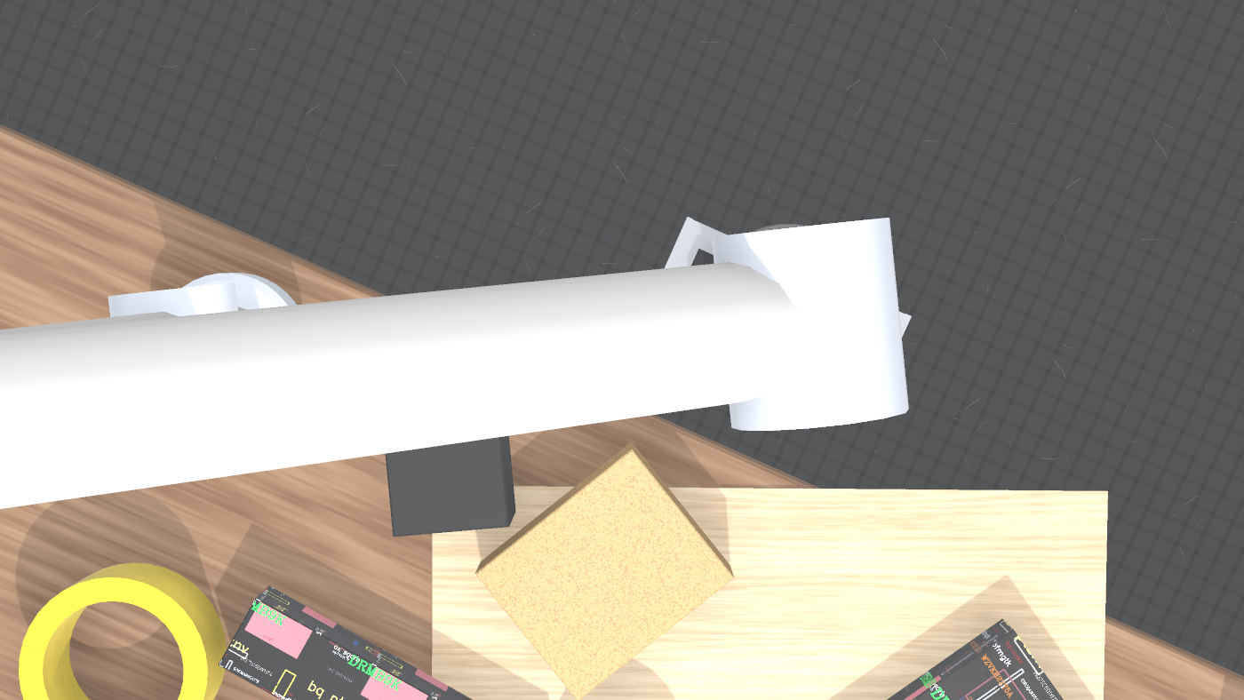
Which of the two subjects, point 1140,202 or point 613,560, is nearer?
point 613,560

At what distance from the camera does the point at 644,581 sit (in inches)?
39.44

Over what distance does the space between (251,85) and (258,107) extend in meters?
0.02

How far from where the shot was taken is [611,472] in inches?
39.32

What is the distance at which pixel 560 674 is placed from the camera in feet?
3.29

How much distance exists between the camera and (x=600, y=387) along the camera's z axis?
0.58 meters

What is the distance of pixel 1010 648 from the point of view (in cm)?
101.6

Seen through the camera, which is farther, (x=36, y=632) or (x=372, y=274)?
(x=372, y=274)

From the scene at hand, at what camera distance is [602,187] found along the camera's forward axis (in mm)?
1893

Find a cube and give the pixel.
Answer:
[451,488]

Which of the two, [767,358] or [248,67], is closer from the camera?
[767,358]

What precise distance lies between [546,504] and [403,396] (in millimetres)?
508

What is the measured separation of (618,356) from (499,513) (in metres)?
0.42

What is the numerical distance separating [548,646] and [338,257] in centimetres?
96.2

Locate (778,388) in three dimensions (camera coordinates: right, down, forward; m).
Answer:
(0.052, 0.013, 0.615)

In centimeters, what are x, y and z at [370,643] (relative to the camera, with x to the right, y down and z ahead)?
(-14.1, 16.5, 104.4)

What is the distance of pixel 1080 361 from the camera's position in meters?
1.90

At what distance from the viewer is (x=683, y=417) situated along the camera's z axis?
190.5 cm
